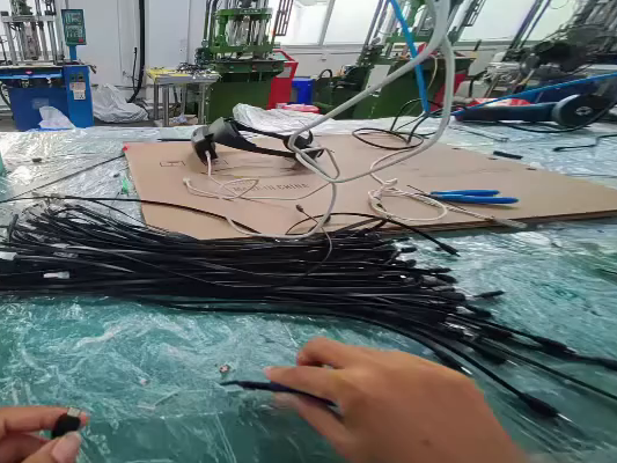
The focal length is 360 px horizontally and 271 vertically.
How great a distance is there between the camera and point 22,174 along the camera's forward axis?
0.562 m

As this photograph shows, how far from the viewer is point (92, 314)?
32.5 centimetres

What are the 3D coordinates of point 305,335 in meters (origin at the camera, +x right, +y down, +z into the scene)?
(-0.007, 0.127, 0.385)

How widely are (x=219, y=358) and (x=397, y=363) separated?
15.5cm

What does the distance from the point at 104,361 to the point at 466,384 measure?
0.239 m

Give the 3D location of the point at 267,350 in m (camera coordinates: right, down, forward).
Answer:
(-0.037, 0.138, 0.351)

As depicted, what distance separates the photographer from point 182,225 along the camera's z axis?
0.499 meters

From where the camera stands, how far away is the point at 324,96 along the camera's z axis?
5.128 metres

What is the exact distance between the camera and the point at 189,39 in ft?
11.443

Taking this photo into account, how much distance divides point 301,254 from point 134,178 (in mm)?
372

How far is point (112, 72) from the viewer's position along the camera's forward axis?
3.566m

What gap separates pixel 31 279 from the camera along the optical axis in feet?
1.073

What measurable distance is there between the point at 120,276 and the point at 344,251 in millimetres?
271

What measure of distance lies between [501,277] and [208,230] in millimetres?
336

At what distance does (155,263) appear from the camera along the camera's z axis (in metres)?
0.393

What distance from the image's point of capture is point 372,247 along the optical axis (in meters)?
0.537

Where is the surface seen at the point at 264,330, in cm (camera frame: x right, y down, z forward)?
(-4.1, 12.3, 37.2)

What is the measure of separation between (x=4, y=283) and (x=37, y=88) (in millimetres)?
3570
